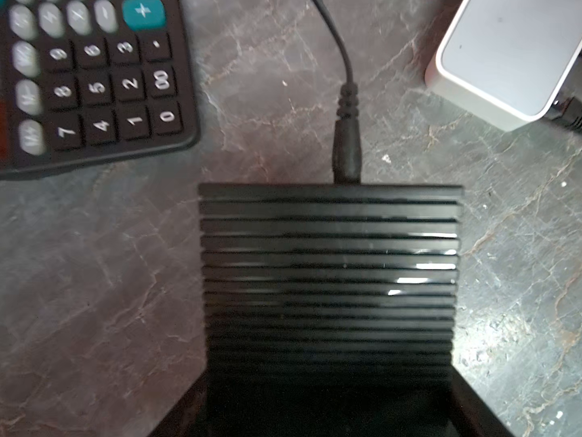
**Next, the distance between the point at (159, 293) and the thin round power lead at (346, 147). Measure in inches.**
approx 5.7 inches

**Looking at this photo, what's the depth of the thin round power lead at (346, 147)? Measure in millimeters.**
Looks like 74 millimeters.

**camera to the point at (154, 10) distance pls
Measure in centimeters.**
Estimated at 17.5 centimeters.

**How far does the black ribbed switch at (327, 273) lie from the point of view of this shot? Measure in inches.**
2.7 inches.

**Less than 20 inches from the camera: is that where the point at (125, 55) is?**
yes

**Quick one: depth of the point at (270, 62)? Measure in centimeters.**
Its depth is about 18.0 centimeters.

